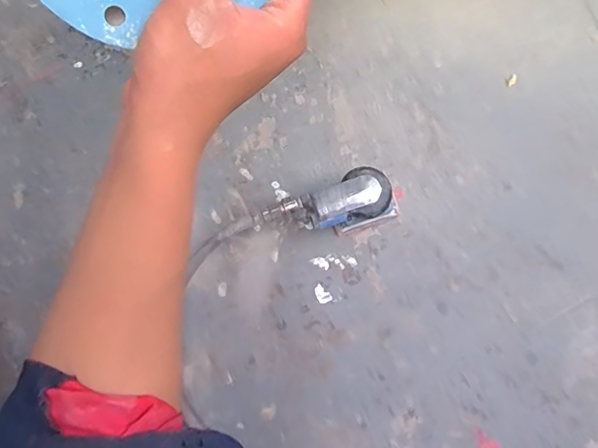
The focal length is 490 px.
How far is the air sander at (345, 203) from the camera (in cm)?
65.6
